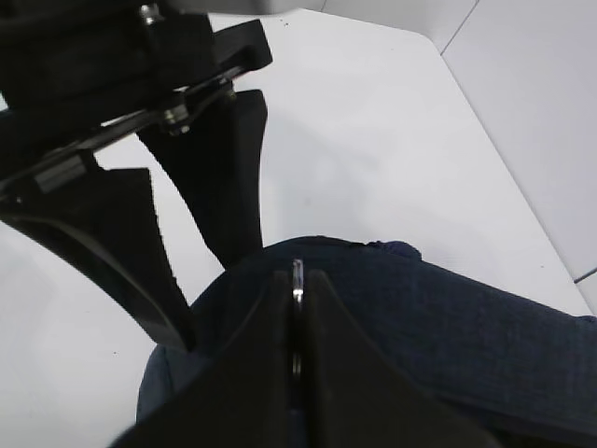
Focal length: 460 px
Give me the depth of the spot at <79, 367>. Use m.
0.320 meters.
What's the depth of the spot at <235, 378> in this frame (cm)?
Somewhere near 7.4 centimeters.
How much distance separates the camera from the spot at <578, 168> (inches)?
Its depth is about 22.1 inches.
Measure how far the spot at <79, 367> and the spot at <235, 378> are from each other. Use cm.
Roughly 29.7 centimeters.
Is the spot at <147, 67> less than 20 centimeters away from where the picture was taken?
yes
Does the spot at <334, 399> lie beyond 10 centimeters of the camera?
no
